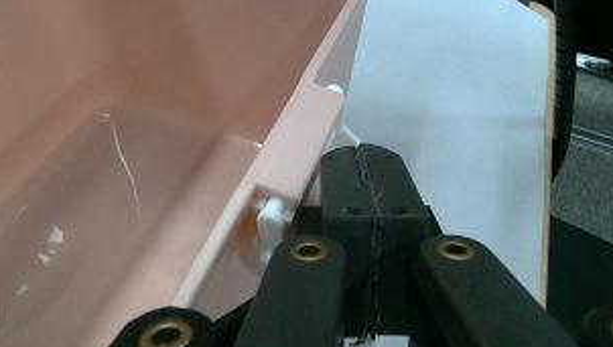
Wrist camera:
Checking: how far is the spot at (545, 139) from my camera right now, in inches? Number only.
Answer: 11.3
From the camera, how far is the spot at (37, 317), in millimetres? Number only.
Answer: 190
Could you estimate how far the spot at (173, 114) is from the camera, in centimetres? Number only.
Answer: 26.6
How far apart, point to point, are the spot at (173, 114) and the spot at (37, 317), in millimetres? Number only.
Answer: 128
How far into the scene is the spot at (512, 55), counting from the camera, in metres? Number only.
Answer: 0.347
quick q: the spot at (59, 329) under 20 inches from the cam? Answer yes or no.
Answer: yes
